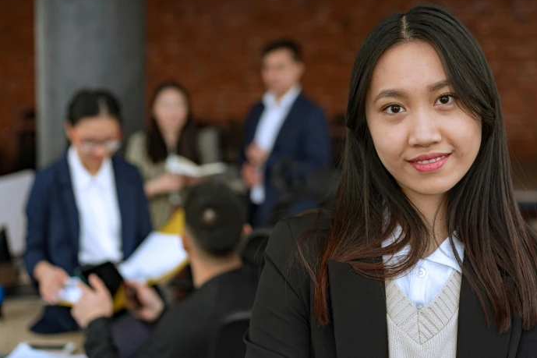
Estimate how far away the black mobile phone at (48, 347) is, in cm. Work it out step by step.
Edges: (30, 347), (76, 347)
Real size across the view ≈ 13.6 cm
Apparent size = 76 - 30 = 46 px
Focal length ≈ 680 px
Depth = focal length × real size / apparent size = 680 × 13.6 / 46 = 201.0 cm
